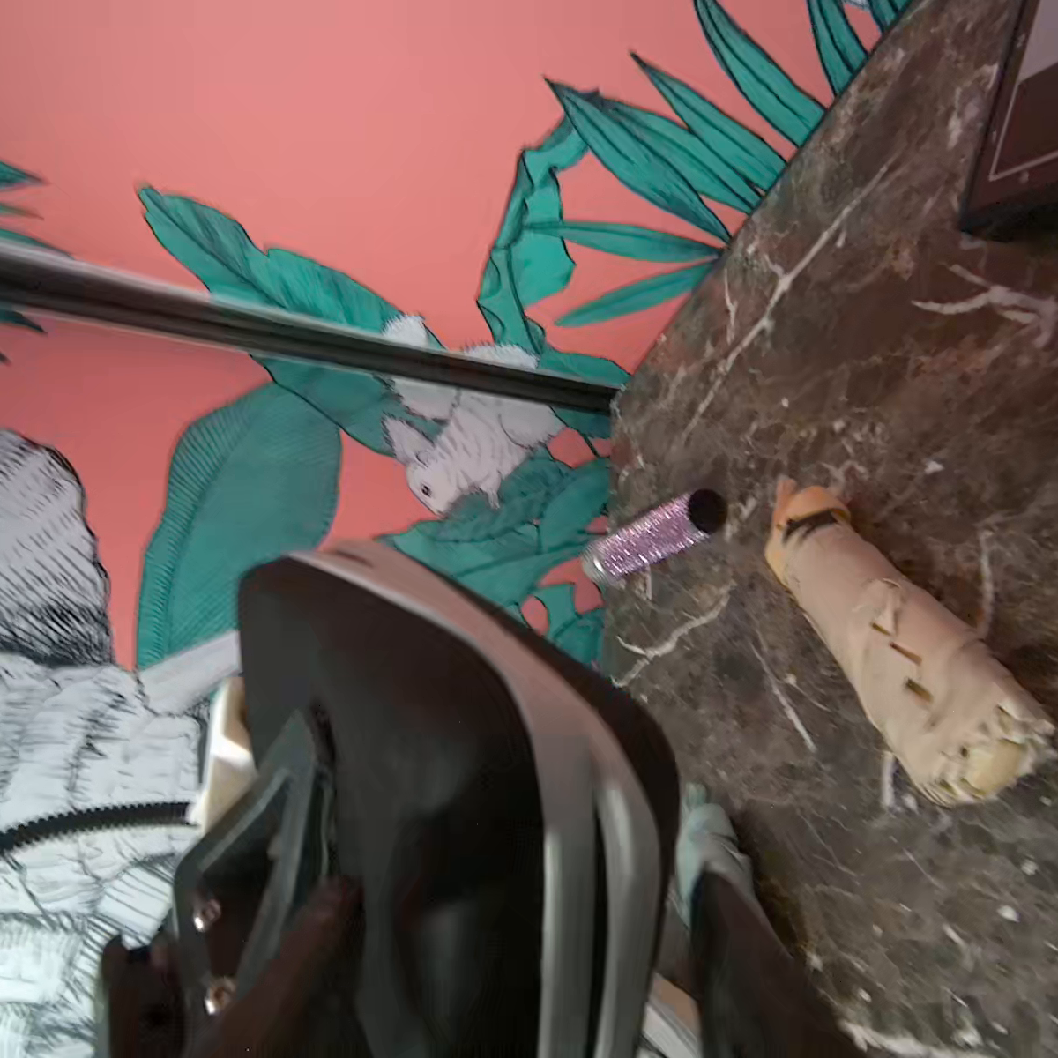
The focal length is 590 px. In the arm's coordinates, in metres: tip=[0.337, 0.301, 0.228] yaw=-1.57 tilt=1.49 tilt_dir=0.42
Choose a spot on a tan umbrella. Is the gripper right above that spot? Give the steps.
Tan umbrella: pixel (897, 650)
Spot straight below the gripper: (529, 882)
Gap right in the picture ≈ -0.077 m, ignoring height (the point only appears right of the landing spot because of the viewpoint)
Gap up in the picture ≈ 0.103 m
Picture right, in the arm's axes = (cos(yaw), sin(yaw)) = (cos(-1.57), sin(-1.57)) = (0.001, -1.000)
Picture up, in the arm's axes = (-sin(yaw), cos(yaw)) = (1.000, 0.001)
Move = gap right × picture right + gap up × picture up = -0.077 × (0.001, -1.000) + 0.103 × (1.000, 0.001) = (0.103, 0.077) m
New position = tip + move = (0.337, 0.301) + (0.103, 0.077) = (0.440, 0.378) m
Distance to move = √(0.103² + 0.077²) = 0.129 m
Lined up (within 0.02 m)? 0.129 ≥ 0.02, so no
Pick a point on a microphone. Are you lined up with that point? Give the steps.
Microphone: pixel (659, 540)
Spot straight below the gripper: (529, 882)
Gap right in the picture ≈ -0.263 m, ignoring height (the point only appears right of the landing spot because of the viewpoint)
Gap up in the picture ≈ 0.305 m
Picture right, in the arm's axes = (cos(yaw), sin(yaw)) = (cos(-1.57), sin(-1.57)) = (0.001, -1.000)
Picture up, in the arm's axes = (-sin(yaw), cos(yaw)) = (1.000, 0.001)
Move = gap right × picture right + gap up × picture up = -0.263 × (0.001, -1.000) + 0.305 × (1.000, 0.001) = (0.305, 0.263) m
New position = tip + move = (0.337, 0.301) + (0.305, 0.263) = (0.642, 0.564) m
Distance to move = √(0.305² + 0.263²) = 0.403 m
Lined up (within 0.02 m)? 0.403 ≥ 0.02, so no
